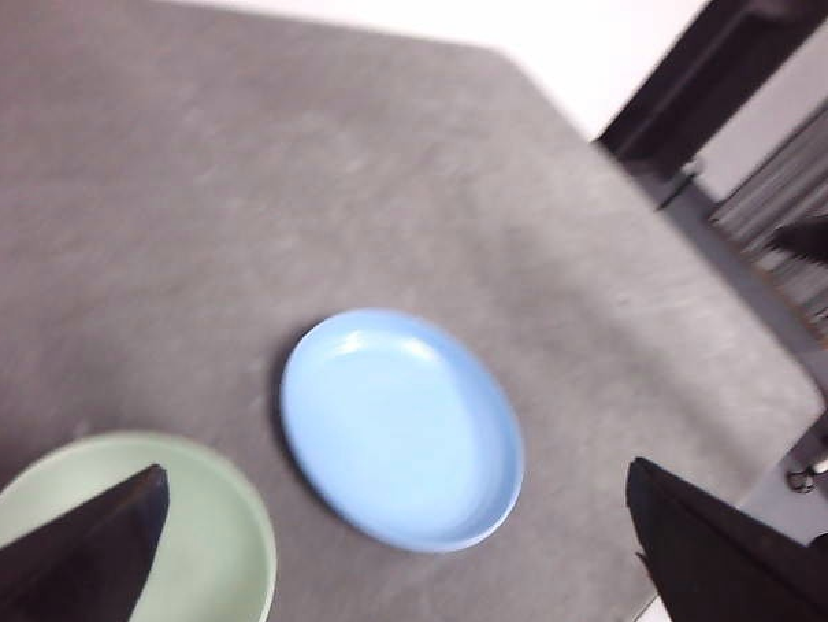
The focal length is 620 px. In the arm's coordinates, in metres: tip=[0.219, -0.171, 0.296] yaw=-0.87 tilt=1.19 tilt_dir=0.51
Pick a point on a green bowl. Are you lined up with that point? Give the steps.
Green bowl: pixel (186, 550)
Where the gripper would land if lowered straight down: below the picture
Gap right in the picture ~ -0.012 m
Gap up in the picture ~ 0.100 m
Picture right, in the arm's axes = (cos(yaw), sin(yaw)) = (cos(-0.87), sin(-0.87)) = (0.645, -0.764)
Picture up, in the arm's axes = (-sin(yaw), cos(yaw)) = (0.764, 0.645)
Move = gap right * picture right + gap up * picture up = -0.012 * (0.645, -0.764) + 0.100 * (0.764, 0.645) = (0.069, 0.074) m
Goal = tip + move = (0.219, -0.171) + (0.069, 0.074) = (0.288, -0.097) m
Distance to move = sqrt(0.069**2 + 0.074**2) = 0.101 m
Lined up (within 0.02 m)? 0.101 >= 0.02, so no
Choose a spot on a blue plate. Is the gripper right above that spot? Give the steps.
Blue plate: pixel (403, 429)
Where the gripper would land if lowered straight down: below the picture
Gap right in the picture ~ 0.124 m
Gap up in the picture ~ 0.225 m
Picture right, in the arm's axes = (cos(yaw), sin(yaw)) = (cos(-0.87), sin(-0.87)) = (0.645, -0.764)
Picture up, in the arm's axes = (-sin(yaw), cos(yaw)) = (0.764, 0.645)
Move = gap right * picture right + gap up * picture up = 0.124 * (0.645, -0.764) + 0.225 * (0.764, 0.645) = (0.252, 0.050) m
Goal = tip + move = (0.219, -0.171) + (0.252, 0.050) = (0.471, -0.121) m
Distance to move = sqrt(0.252**2 + 0.050**2) = 0.257 m
Lined up (within 0.02 m)? 0.257 >= 0.02, so no
